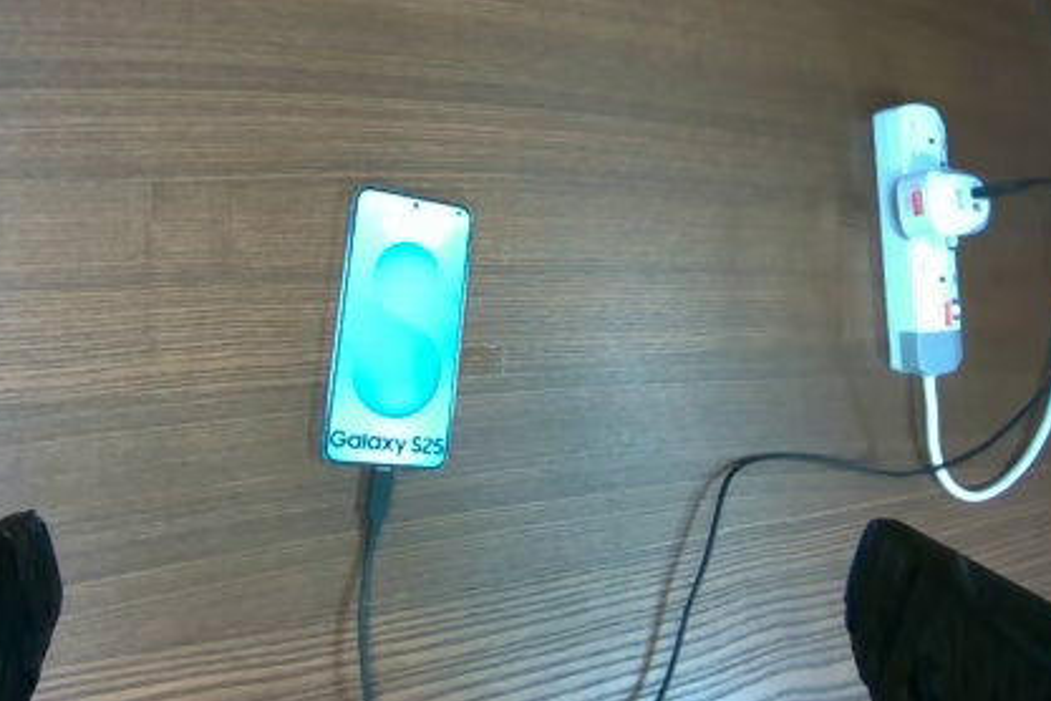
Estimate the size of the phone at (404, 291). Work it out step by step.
True size ≈ 14.4 cm
Opposite edges: (383, 465), (416, 198)
Size in the image = √((416 − 383)² + (465 − 198)²) = 269 px
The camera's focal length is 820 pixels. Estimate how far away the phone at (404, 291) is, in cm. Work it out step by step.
Depth = focal length × true size ÷ size in the image = 820 × 14.4 ÷ 269 = 43.9 cm
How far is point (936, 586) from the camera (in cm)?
8.0
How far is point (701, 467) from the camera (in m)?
0.530
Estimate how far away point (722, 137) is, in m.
0.563
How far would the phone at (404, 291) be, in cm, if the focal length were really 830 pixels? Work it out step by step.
Depth = focal length × true size ÷ size in the image = 830 × 14.4 ÷ 269 = 44.4 cm
